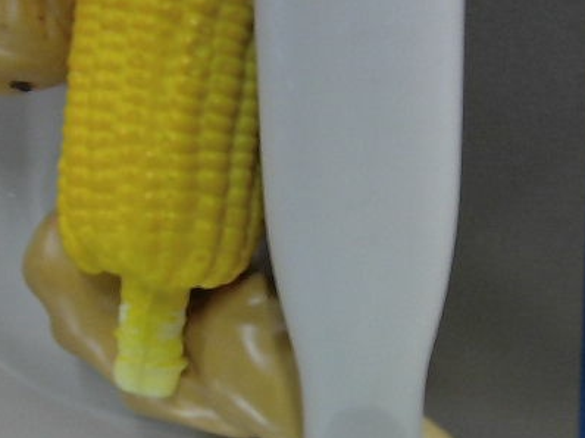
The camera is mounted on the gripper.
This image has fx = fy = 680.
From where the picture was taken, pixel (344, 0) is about 113 mm away.
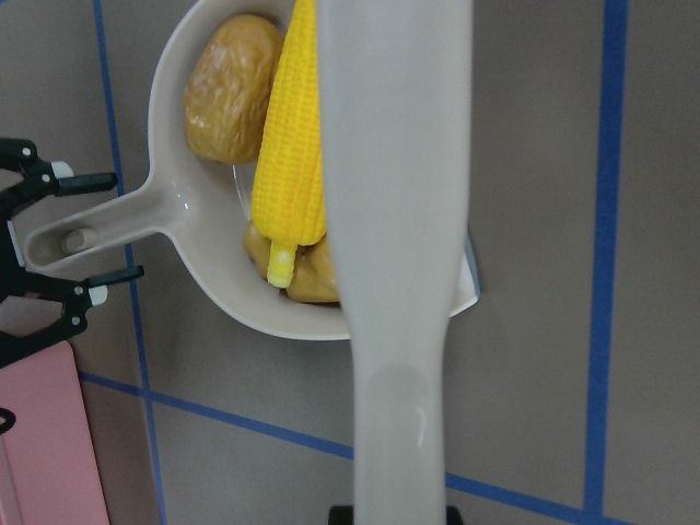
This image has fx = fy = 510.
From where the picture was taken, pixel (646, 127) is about 232 mm away.
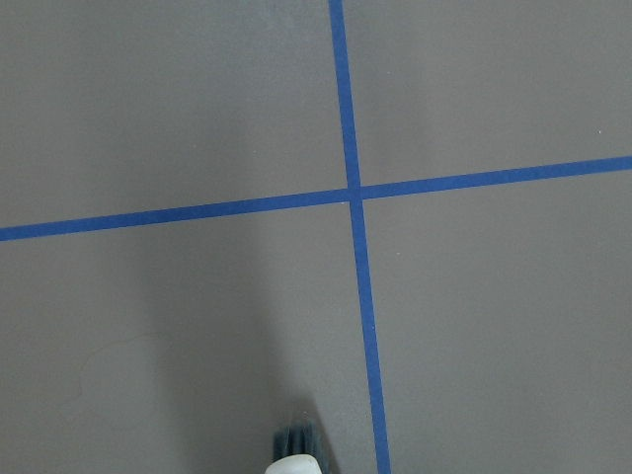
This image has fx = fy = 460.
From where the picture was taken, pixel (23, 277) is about 351 mm away.
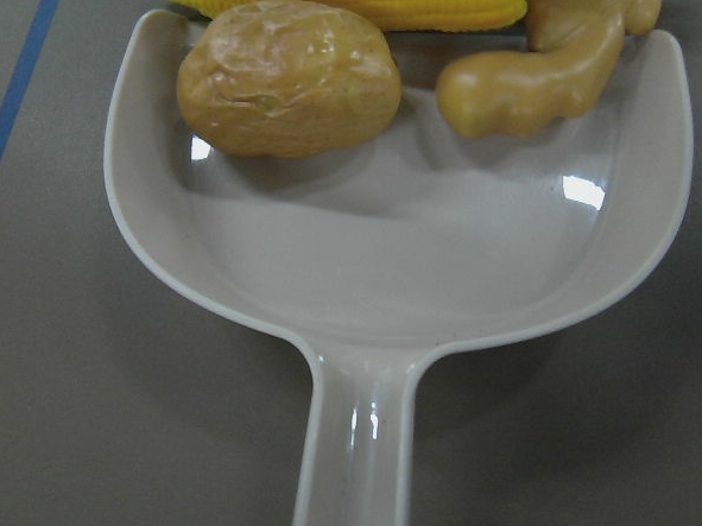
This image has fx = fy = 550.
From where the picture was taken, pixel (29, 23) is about 288 mm away.
